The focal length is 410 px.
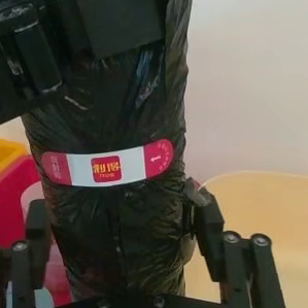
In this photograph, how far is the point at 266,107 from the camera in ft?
1.296

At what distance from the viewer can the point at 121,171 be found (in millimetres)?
122

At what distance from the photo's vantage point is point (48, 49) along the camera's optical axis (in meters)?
0.084

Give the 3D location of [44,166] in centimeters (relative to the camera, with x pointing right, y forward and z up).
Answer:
(-3.5, 12.7, -0.4)

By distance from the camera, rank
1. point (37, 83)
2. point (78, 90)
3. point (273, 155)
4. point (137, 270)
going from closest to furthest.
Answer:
point (37, 83)
point (78, 90)
point (137, 270)
point (273, 155)

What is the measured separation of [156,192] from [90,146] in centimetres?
2.8

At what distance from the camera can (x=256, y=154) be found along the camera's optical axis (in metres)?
0.422

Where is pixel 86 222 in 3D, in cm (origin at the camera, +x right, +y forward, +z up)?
(-2.2, 13.3, -2.3)

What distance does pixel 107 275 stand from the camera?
0.473ft

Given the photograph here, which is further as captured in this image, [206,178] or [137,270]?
[206,178]

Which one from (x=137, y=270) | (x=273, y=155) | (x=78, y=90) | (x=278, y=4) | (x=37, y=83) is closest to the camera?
(x=37, y=83)

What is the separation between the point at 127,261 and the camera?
0.466ft

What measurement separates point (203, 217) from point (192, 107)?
27.0 centimetres

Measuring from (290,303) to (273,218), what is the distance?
0.069m

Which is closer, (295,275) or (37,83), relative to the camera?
(37,83)

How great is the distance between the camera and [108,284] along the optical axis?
0.146m

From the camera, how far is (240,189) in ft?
1.179

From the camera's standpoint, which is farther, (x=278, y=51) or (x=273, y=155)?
(x=273, y=155)

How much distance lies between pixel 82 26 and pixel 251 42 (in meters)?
0.306

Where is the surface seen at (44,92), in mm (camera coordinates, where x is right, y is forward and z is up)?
(-24, 86, 14)

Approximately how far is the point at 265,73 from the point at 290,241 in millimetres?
151

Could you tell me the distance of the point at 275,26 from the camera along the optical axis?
1.173 ft
